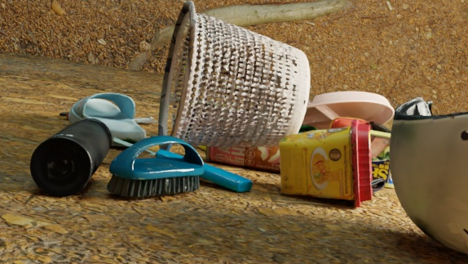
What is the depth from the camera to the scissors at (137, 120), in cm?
147.7
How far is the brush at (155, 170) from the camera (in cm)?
91.4
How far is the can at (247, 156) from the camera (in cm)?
120.1
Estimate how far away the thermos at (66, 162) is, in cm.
94.7
